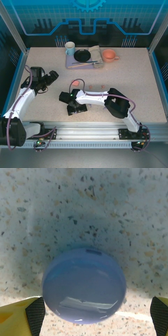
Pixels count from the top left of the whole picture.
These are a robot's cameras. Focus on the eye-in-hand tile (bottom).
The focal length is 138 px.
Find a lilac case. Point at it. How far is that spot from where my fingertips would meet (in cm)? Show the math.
Where the fingertips would meet: at (97, 304), depth ≈ 9.3 cm
Lilac case: at (84, 285), depth ≈ 7.8 cm
Forward = object depth − fingertip depth = 7.8 − 9.3 = -1.5 cm
Right of the fingertips ≈ -0.8 cm
Down from the fingertips ≈ -1.6 cm
Straight-line distance = √(forward² + right² + down²) = √((-1.5)² + (-0.8)² + (-1.6)²) = 2.3 cm
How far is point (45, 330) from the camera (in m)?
0.117
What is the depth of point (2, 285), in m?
0.096
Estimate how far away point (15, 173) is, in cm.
6.5
